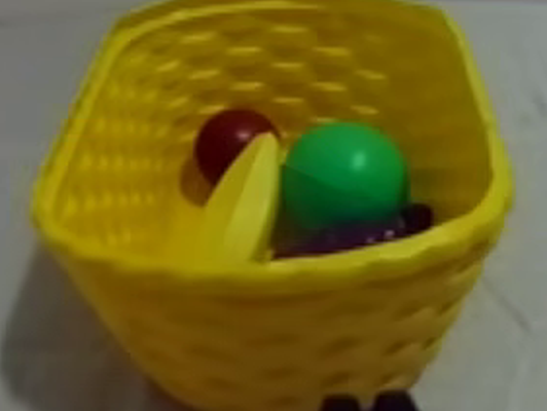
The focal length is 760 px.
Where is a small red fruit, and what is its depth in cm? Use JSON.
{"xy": [228, 143], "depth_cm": 40.2}
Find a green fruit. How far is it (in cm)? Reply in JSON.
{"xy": [347, 176], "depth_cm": 37.2}
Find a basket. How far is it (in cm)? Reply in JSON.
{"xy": [277, 341], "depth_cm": 26.9}
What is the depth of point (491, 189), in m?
0.280
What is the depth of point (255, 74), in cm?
44.3
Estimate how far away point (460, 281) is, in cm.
28.7
